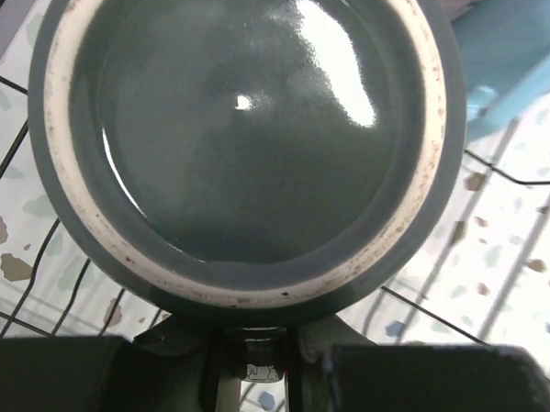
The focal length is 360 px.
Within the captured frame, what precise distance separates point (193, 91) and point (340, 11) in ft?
0.108

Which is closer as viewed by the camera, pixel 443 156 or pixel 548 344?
pixel 443 156

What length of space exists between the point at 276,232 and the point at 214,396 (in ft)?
0.107

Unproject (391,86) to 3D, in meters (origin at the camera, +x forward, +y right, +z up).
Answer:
(0.071, 0.023, 0.024)

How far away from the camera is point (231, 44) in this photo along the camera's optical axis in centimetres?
6.9

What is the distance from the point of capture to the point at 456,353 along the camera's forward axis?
1.28 inches

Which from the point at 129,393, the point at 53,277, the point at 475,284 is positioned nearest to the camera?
the point at 129,393

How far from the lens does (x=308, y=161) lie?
0.239ft

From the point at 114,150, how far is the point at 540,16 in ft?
0.681

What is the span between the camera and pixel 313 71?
0.233ft

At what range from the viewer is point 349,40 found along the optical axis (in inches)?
2.81

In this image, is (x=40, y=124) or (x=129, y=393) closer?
(x=129, y=393)

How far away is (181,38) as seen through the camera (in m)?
0.070

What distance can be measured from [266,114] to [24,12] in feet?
0.872

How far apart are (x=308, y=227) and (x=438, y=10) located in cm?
5.0

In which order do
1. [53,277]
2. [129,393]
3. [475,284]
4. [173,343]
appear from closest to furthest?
1. [129,393]
2. [173,343]
3. [53,277]
4. [475,284]

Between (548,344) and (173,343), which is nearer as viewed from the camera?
(173,343)

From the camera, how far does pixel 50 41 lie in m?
0.069

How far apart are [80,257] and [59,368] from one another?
0.250 m

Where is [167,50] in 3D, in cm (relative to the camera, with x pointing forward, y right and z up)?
(7.0, -2.1, 3.0)

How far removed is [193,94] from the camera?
0.232ft

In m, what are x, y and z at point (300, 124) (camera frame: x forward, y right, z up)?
(0.072, 0.005, 0.016)

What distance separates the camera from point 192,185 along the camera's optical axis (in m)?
0.074
